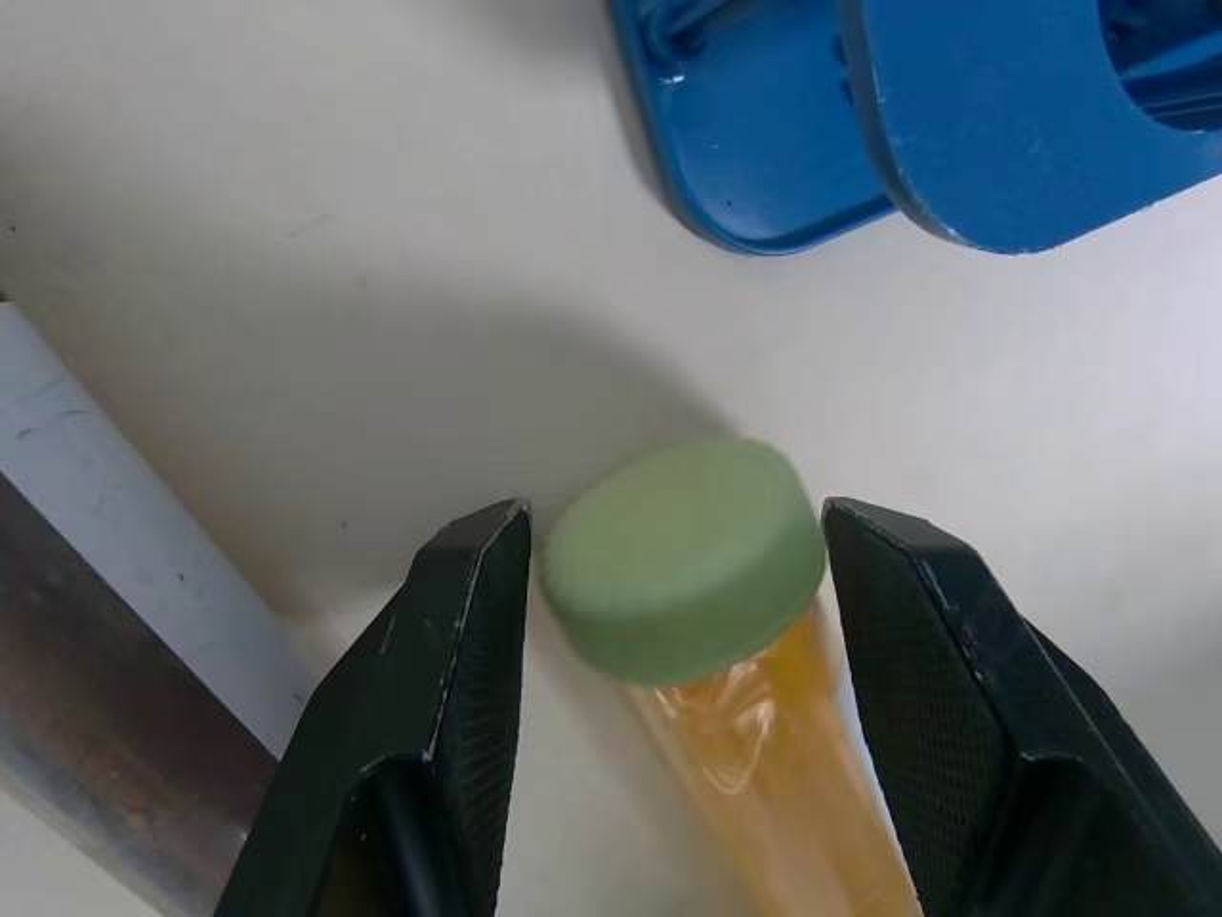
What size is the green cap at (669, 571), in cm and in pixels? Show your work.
Physical size: about 3.6 cm
Edges: (563, 624), (808, 502)
Size in the image = sqrt((808 - 563)^2 + (624 - 502)^2) = 274 px
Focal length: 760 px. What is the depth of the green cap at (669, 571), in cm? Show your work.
Distance from the camera = focal length * physical size / size in the image = 760 * 3.6 / 274 = 10.0 cm
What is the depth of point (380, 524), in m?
0.097
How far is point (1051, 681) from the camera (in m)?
0.064
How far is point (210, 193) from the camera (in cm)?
8.2
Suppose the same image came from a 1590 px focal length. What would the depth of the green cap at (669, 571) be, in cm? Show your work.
Distance from the camera = focal length * physical size / size in the image = 1590 * 3.6 / 274 = 20.9 cm
